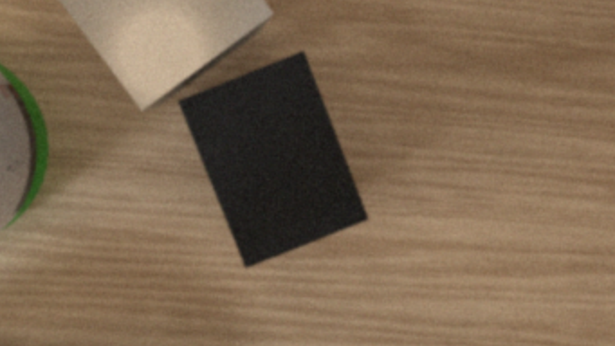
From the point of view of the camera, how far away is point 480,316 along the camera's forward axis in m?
0.237

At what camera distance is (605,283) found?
0.241m

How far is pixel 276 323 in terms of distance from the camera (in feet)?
0.753

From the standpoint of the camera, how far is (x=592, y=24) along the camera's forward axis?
232 millimetres

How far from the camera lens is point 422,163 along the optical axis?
0.754ft

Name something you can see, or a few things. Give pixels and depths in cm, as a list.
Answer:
- block (273, 159): 18.1 cm
